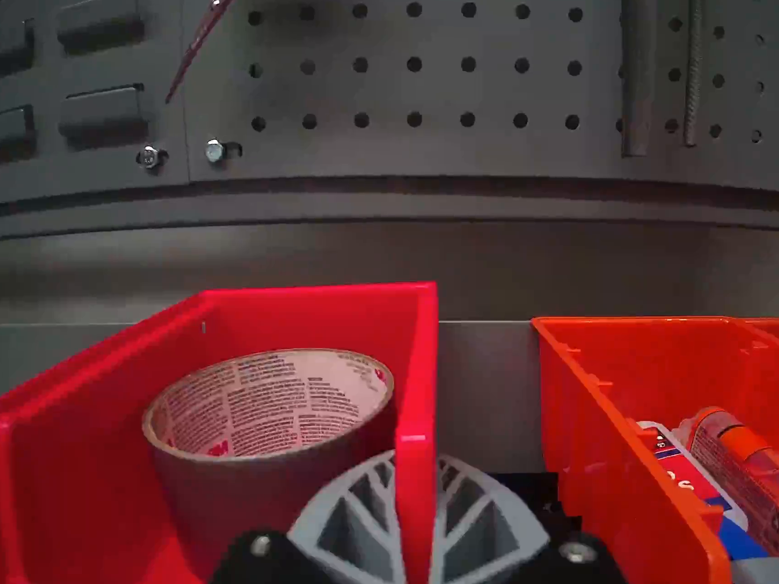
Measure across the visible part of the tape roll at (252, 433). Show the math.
Real span ~ 8.3 cm
Opposite edges: (166, 495), (383, 365)
Span in pixels = sqrt((383 - 166)**2 + (495 - 365)**2) = 253 px
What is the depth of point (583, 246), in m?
0.336
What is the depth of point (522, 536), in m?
0.072
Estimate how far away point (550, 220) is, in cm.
22.4
